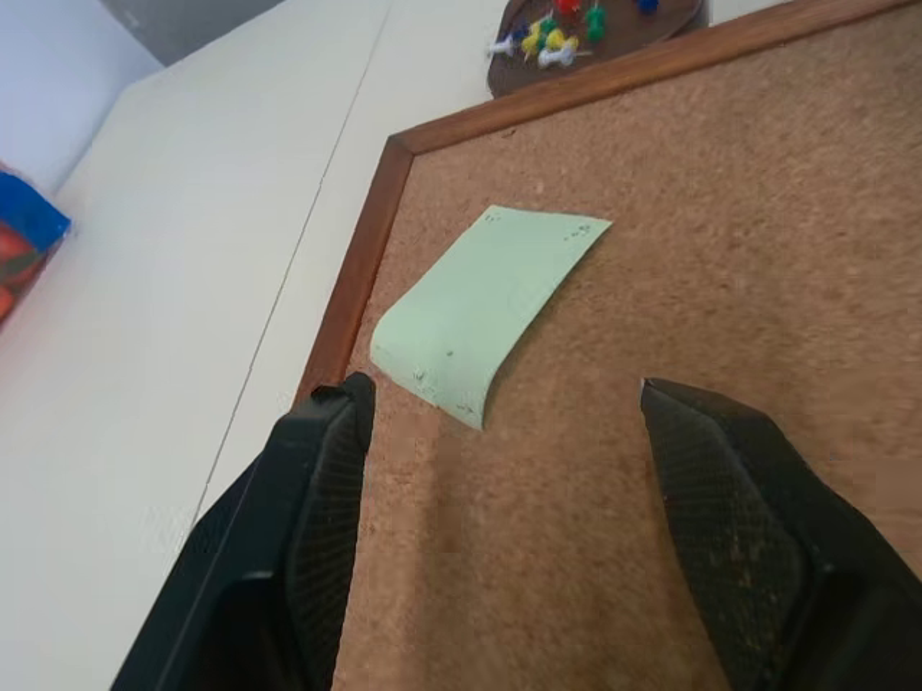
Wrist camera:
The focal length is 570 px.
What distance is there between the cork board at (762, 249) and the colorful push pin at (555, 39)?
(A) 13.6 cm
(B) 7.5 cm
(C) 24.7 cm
(A) 13.6 cm

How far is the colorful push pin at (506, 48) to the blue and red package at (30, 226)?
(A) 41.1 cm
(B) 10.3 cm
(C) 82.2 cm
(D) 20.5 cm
(A) 41.1 cm

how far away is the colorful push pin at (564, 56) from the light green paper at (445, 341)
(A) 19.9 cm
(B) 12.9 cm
(B) 12.9 cm

